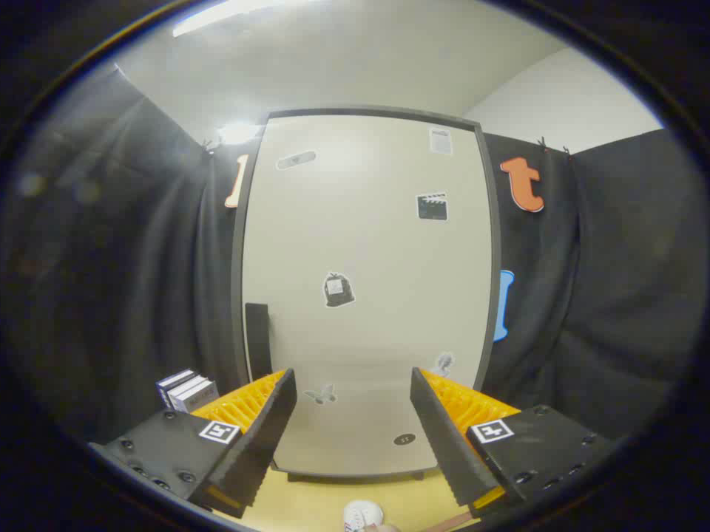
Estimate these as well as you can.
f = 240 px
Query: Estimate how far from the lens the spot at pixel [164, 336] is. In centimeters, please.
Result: It's 63.2 cm away.
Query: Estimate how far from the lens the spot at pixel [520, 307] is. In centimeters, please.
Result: It's 70.1 cm away.
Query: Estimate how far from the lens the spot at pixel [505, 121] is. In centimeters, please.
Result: It's 93.4 cm away.
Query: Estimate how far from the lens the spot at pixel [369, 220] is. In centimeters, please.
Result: It's 26.2 cm away.
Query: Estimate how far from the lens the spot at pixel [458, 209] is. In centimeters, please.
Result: It's 26.7 cm away.
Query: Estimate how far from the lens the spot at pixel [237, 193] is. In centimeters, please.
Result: It's 88.5 cm away.
